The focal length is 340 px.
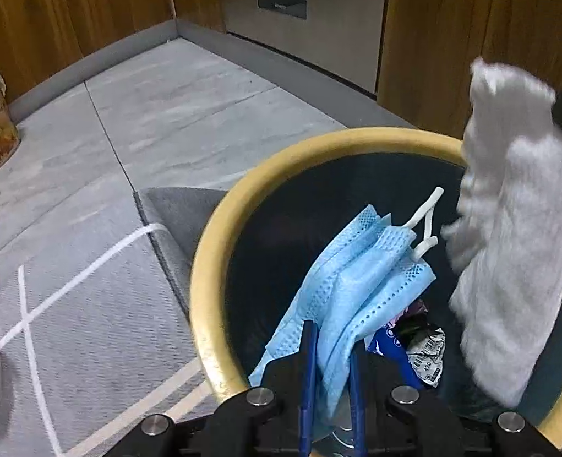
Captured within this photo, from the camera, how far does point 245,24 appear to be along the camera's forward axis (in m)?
0.812

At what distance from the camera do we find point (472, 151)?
0.568 ft

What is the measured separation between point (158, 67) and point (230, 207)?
1106 mm

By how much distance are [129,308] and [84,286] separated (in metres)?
0.051

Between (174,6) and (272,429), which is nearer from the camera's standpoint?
(272,429)

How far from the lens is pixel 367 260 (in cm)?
11.4

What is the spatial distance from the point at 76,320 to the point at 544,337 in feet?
0.964

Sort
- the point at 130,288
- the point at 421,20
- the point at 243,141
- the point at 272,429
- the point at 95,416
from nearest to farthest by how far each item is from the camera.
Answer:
the point at 272,429 → the point at 95,416 → the point at 130,288 → the point at 421,20 → the point at 243,141

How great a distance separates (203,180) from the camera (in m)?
0.640

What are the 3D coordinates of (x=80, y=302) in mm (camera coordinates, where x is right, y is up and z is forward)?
(-153, -52, 218)

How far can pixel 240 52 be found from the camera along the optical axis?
0.925 meters

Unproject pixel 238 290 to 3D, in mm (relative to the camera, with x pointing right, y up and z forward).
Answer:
(-27, -38, 206)

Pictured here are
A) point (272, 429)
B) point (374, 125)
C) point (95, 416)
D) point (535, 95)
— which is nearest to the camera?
point (272, 429)

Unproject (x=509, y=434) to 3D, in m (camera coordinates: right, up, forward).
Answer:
(0.049, -0.046, 0.052)

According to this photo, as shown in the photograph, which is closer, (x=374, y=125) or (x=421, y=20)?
(x=421, y=20)

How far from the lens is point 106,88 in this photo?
3.367 feet

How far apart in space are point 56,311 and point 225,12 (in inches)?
37.35

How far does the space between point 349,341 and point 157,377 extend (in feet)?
0.448

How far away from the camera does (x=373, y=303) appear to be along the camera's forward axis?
0.108m

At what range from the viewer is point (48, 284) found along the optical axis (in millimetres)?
231

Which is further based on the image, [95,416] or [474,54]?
[474,54]

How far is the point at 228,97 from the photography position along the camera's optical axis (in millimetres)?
844

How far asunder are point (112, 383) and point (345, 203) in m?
0.226
